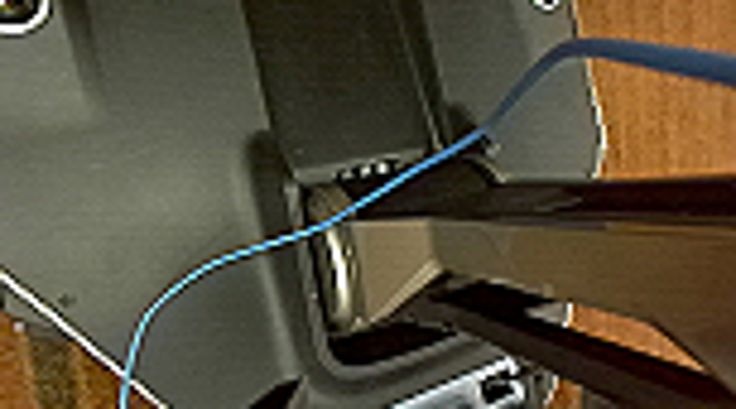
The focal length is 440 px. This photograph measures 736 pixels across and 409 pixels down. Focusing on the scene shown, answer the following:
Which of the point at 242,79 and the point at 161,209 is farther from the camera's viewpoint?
the point at 242,79

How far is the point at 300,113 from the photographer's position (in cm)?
43.8

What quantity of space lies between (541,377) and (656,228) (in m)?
0.38

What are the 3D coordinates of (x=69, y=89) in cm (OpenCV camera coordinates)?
(-23.2, -9.0, 34.2)

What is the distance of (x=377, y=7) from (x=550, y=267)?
405mm

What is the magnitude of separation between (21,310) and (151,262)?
0.312 ft

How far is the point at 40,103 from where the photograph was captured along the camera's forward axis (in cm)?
33.4

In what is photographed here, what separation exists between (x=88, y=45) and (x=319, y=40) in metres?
0.21

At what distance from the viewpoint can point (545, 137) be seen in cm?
52.1

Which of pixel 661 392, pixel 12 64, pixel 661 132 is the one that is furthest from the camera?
pixel 661 132

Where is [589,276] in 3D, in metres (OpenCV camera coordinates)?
(0.081, 0.027, 0.159)

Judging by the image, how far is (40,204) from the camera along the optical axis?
0.33 meters

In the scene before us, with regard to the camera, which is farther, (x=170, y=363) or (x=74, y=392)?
(x=74, y=392)

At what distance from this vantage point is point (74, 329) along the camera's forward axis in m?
0.32

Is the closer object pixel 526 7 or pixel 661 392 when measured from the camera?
pixel 661 392

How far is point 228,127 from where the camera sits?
380mm

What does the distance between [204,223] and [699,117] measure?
4.149 feet

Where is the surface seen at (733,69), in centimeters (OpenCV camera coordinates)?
(6.8, -2.5, 8.1)

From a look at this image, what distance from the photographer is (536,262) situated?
7.11 inches

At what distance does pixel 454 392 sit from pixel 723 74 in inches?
16.15

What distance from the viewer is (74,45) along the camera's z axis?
345mm

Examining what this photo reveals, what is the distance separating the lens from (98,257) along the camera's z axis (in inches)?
13.26

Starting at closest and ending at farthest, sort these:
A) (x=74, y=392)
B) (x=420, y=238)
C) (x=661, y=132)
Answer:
(x=420, y=238), (x=74, y=392), (x=661, y=132)
